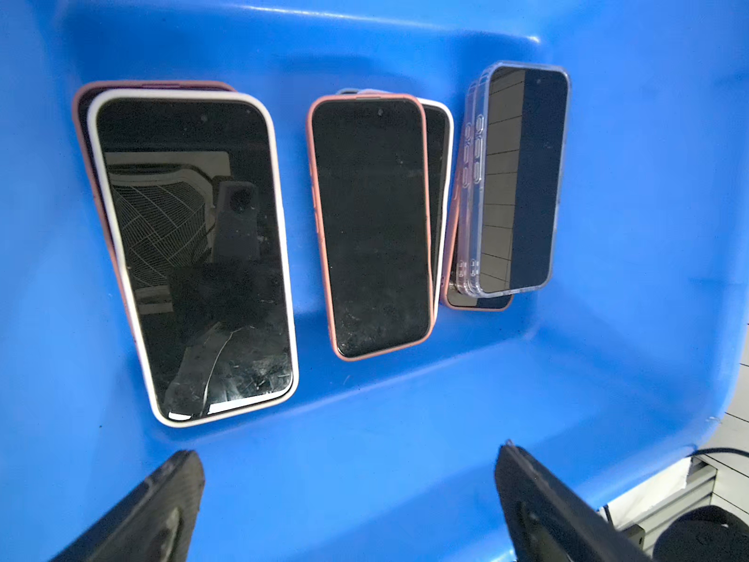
**Along the approach vector, what's the offset from the TCP to the white-cased phone at column 195, row 253?**
7.9cm.

**lateral/vertical alignment correction for the white-cased phone at column 195, row 253**
6.7cm left and 3.0cm up.

